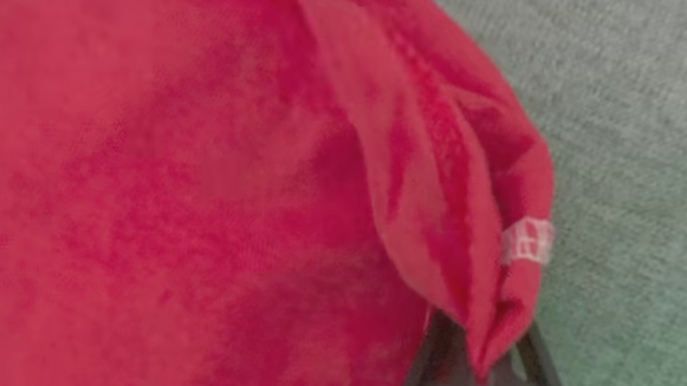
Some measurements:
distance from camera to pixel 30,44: 115 millimetres.
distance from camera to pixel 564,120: 110 millimetres.
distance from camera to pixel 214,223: 110 millimetres.
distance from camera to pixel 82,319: 112 millimetres.
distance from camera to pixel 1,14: 116 millimetres.
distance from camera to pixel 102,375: 111 millimetres.
